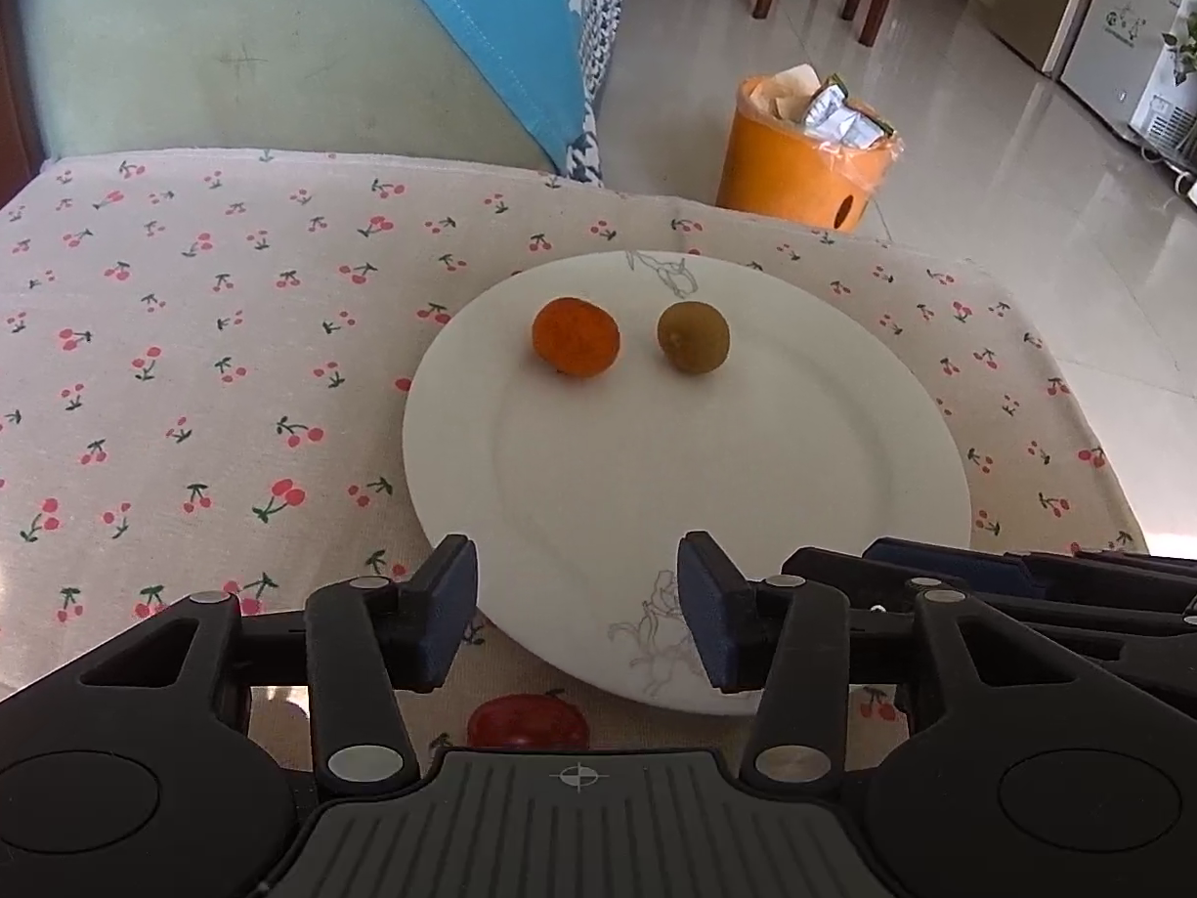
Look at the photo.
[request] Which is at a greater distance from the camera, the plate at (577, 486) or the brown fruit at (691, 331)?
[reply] brown fruit
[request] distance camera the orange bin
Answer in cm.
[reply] 74.6
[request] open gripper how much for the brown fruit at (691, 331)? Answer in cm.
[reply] 2.8
